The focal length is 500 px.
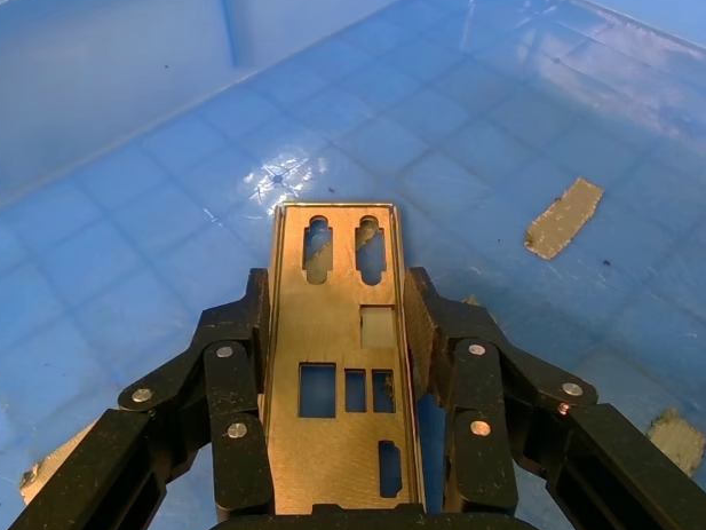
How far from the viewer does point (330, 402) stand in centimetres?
17.5

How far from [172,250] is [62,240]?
0.06 meters

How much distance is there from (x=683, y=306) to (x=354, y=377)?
13.8 centimetres

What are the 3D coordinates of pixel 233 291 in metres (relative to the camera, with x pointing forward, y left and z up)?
(0.206, 0.050, -0.011)

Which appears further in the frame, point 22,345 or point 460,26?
point 460,26

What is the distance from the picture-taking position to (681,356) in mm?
199

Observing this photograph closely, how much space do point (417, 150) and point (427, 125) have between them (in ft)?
0.07

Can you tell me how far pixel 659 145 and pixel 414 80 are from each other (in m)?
0.14

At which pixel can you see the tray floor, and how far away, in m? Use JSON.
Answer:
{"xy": [103, 278], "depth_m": 0.211}

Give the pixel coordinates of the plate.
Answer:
[340, 335]

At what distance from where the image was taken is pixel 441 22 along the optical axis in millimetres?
355

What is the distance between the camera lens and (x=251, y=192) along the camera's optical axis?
24.5cm

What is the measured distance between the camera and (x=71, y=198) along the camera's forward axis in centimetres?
24.8

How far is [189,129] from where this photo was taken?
28.3cm

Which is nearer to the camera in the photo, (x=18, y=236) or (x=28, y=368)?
(x=28, y=368)

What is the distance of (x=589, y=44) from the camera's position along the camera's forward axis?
33.4 centimetres

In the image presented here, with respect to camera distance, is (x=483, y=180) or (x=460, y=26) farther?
(x=460, y=26)

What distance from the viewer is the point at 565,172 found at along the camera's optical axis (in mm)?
261

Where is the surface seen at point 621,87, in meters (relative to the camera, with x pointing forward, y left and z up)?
(0.306, -0.155, 0.103)
